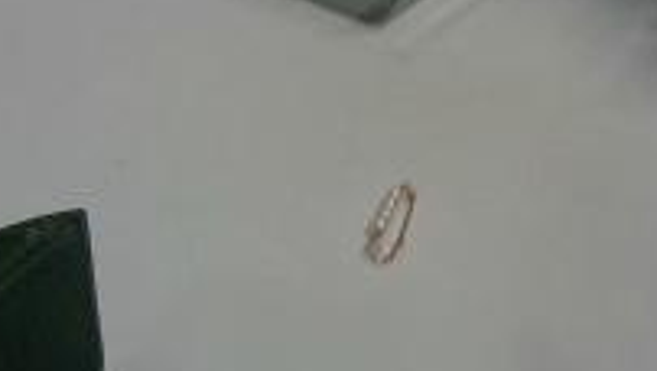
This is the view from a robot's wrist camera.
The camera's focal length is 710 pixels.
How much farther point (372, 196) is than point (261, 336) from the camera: 50 mm.
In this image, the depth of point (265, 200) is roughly 241 mm.
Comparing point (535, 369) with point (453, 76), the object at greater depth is point (453, 76).
